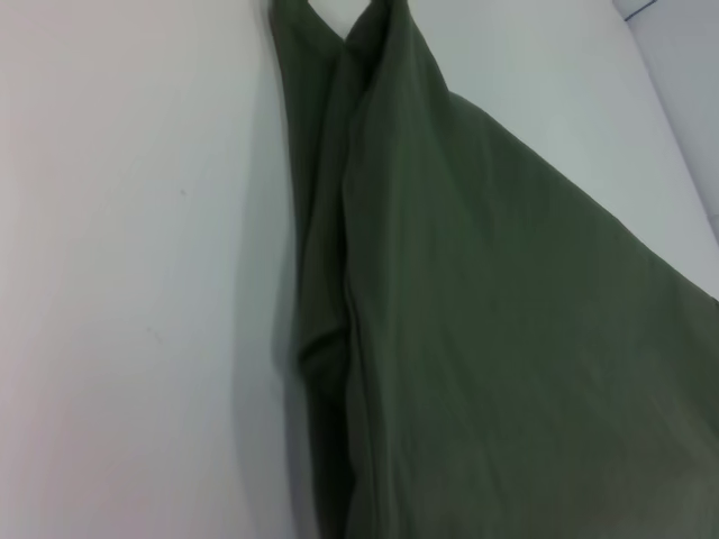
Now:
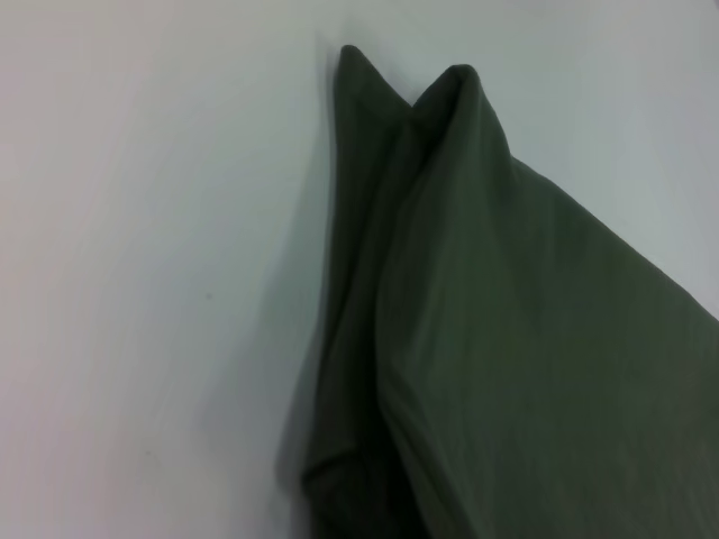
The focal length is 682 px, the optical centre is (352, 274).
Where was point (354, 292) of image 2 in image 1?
[319, 195]
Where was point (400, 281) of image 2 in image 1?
[361, 180]
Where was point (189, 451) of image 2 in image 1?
[186, 331]
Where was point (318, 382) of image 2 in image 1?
[297, 278]
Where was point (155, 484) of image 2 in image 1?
[158, 358]
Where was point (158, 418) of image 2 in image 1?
[152, 298]
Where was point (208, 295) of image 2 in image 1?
[182, 193]
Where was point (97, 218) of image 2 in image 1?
[65, 113]
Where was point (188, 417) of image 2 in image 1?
[180, 300]
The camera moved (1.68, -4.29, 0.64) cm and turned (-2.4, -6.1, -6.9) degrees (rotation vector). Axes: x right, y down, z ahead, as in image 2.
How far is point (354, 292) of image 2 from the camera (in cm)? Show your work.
Match in image 1: (319, 195)
Lens distortion: small
Without the rotation = (319, 195) rotated by (2.4, 6.1, 6.9) degrees = (403, 167)
Shift in y = 167 - 292 = -125 px
Pixels from centre = 167 - 274 = -107 px
Depth = (focal length × move down - pixels from centre × move ahead) / shift = (682 × (-4.29) - (-107) × 0.64) / (-125) = (-2925.78 - (-68.48)) / (-125) = -2857.3 / (-125) = 22.9 cm
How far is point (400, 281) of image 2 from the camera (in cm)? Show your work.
Match in image 1: (361, 180)
Lens distortion: small
Without the rotation = (361, 180) rotated by (2.4, 6.1, 6.9) degrees = (447, 156)
Shift in y = 156 - 281 = -125 px
Pixels from centre = 156 - 274 = -118 px
Depth = (focal length × move down - pixels from centre × move ahead) / shift = (682 × (-4.29) - (-118) × 0.64) / (-125) = (-2925.78 - (-75.52)) / (-125) = -2850.26 / (-125) = 22.8 cm
